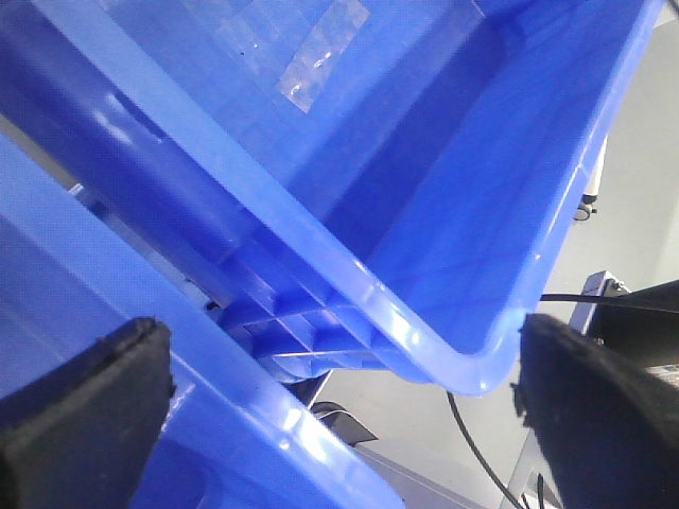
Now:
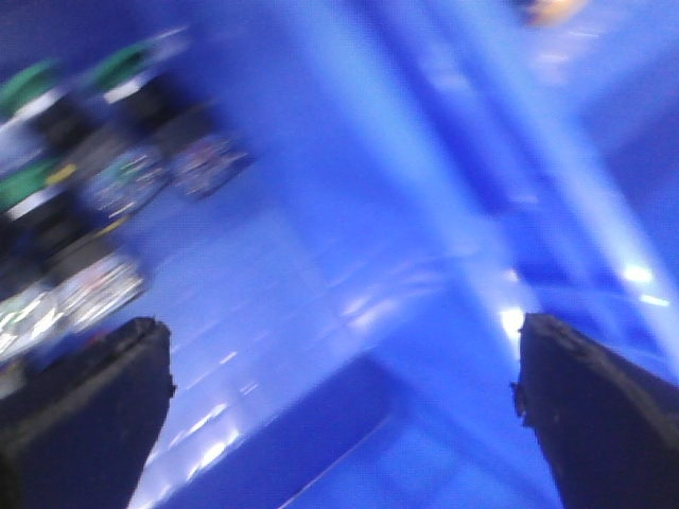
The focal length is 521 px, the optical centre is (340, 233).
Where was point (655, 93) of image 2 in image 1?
[390, 98]
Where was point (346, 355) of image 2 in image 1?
hidden
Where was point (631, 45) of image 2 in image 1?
[358, 59]
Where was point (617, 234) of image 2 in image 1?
[320, 244]
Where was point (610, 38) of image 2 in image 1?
[337, 57]
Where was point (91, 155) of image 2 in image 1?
out of view
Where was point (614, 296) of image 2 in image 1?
[342, 301]
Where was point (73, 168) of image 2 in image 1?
out of view
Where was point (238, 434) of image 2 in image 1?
out of view
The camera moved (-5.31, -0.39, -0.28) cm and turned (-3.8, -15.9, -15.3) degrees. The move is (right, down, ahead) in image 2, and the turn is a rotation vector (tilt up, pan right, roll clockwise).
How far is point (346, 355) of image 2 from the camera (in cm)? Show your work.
Match in image 1: hidden, so can't triangulate
Depth by eye ≈ 32.9 cm
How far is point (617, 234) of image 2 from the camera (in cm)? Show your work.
Match in image 1: (320, 244)
Lens distortion: small
Without the rotation = (320, 244) rotated by (3.8, 15.9, 15.3) degrees = (468, 223)
Shift in x = 468 - 617 = -149 px
Pixels from centre = 468 - 340 = 128 px
Depth = (focal length · move right - pixels from centre · move ahead) / shift = (521 · (-5.31) - 128 · (-0.28)) / (-149) = (-2766.51 - (-35.84)) / (-149) = -2730.67 / (-149) = 18.3 cm
